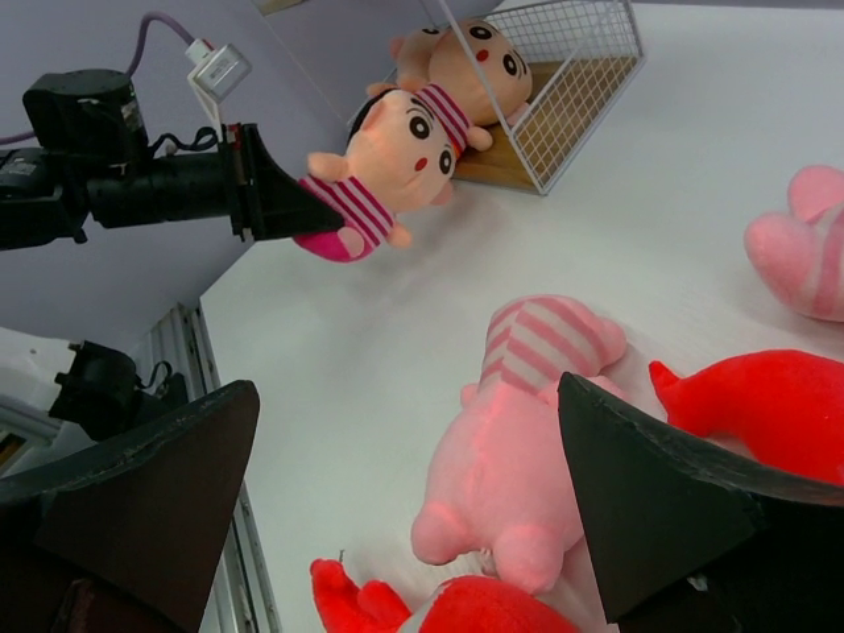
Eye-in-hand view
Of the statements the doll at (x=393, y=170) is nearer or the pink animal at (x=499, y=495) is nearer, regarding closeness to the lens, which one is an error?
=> the doll is nearer
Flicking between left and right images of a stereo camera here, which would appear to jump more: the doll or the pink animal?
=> the pink animal
